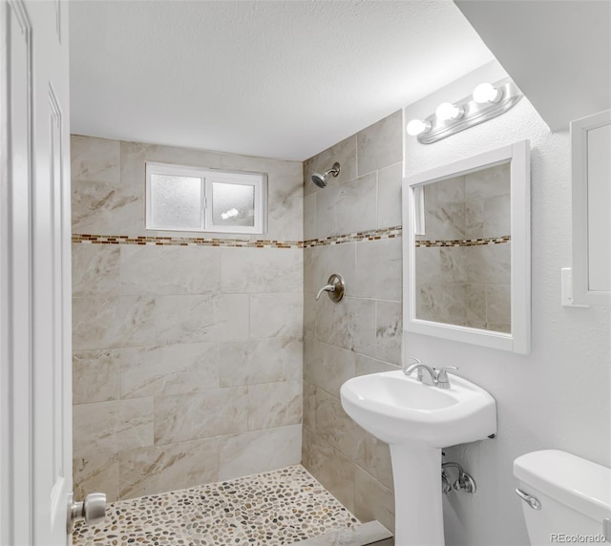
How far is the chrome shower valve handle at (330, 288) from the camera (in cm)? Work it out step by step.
Edges: (335, 273), (335, 303)
Physical size ≈ 19.7 cm
Apparent size = 303 − 273 = 30 px
Focal length ≈ 420 px
Distance from the camera = focal length × physical size ÷ apparent size = 420 × 19.7 ÷ 30 = 275.8 cm
